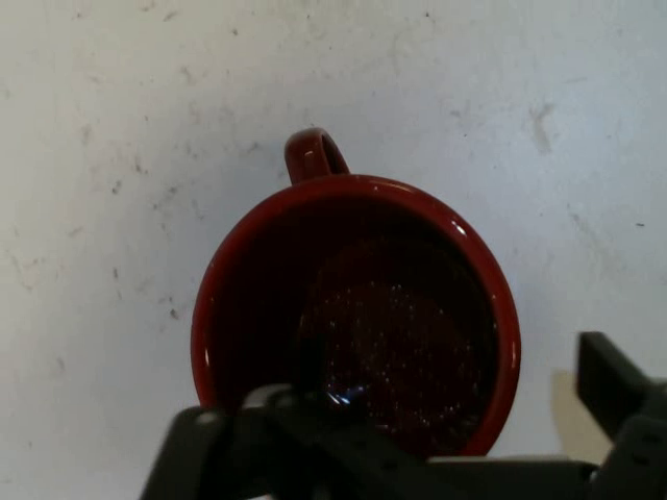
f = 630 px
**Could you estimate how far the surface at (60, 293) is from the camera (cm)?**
31.3cm from the camera.

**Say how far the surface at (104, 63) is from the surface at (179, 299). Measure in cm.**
Roughly 12.6cm.

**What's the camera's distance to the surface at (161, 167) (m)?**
That's 0.305m.

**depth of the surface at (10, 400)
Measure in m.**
Around 0.315m.

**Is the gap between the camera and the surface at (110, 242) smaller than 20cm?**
no

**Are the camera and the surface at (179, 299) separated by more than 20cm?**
yes

